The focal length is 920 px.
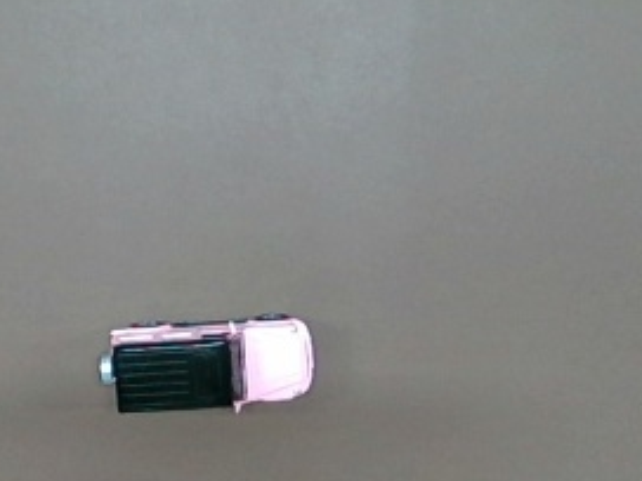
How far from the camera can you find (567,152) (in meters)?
0.60

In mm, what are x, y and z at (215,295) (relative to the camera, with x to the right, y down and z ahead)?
(-68, 36, 582)

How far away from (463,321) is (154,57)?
25.5 centimetres

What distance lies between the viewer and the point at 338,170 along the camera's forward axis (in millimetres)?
584

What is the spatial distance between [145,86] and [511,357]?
289mm

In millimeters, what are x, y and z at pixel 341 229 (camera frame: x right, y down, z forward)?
(11, -6, 587)

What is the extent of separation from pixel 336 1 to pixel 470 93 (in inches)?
3.92

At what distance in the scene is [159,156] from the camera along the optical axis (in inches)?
22.57

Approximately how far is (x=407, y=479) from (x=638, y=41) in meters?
0.31

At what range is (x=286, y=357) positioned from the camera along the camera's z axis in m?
0.56

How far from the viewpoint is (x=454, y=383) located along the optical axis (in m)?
0.60

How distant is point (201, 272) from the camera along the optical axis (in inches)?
22.86

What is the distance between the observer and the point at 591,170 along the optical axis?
0.60 metres

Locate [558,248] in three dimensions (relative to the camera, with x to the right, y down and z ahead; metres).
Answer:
(0.148, 0.007, 0.600)

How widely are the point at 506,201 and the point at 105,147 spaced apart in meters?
0.25

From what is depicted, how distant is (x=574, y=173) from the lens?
59.7 cm

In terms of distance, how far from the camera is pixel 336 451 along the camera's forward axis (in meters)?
0.60

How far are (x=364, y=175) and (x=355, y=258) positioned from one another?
0.05m

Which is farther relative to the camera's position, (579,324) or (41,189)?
(579,324)
